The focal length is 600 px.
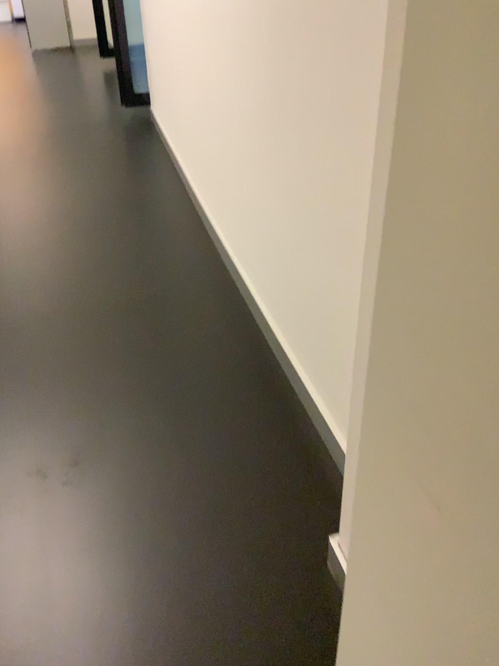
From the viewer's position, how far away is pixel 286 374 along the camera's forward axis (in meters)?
1.78

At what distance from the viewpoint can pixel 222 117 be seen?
2.06 meters

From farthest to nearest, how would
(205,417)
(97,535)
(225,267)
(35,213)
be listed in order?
(35,213) > (225,267) > (205,417) > (97,535)

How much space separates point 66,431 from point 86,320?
543mm

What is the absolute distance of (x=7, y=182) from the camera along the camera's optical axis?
127 inches

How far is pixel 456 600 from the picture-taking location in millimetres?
521

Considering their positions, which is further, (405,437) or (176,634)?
(176,634)

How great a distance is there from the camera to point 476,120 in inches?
14.9

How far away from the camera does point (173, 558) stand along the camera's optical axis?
4.24 ft

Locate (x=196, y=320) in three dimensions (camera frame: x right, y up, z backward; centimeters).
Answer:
(-18, 4, -205)

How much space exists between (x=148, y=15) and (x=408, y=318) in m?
3.34

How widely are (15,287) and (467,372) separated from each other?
2125 mm

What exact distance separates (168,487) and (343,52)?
3.37 ft

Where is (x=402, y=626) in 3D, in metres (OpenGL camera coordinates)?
(0.16, -0.31, -0.65)

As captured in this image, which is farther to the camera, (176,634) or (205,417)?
(205,417)

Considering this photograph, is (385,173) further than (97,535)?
No

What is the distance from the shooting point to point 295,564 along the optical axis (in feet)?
4.16

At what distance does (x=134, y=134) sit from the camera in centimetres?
389

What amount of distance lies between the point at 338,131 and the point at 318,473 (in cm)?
79

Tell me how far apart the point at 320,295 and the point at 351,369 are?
1.01ft

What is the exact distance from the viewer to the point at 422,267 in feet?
1.57

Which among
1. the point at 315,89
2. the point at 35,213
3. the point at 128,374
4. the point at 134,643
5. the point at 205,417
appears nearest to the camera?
the point at 134,643

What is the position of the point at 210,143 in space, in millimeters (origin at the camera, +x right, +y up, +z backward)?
(-150, 732, -2297)
